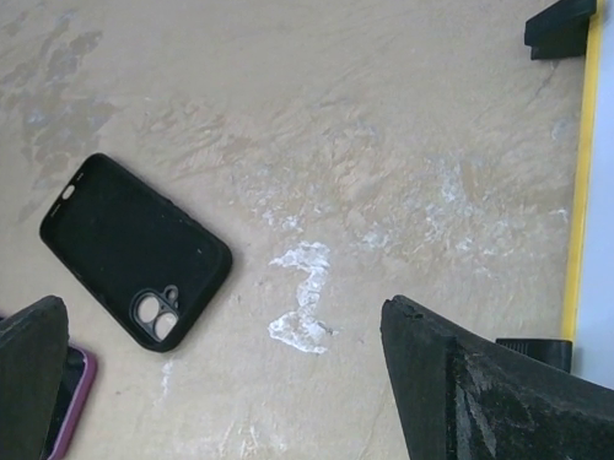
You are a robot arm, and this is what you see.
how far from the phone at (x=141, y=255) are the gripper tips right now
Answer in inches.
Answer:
about 7 in
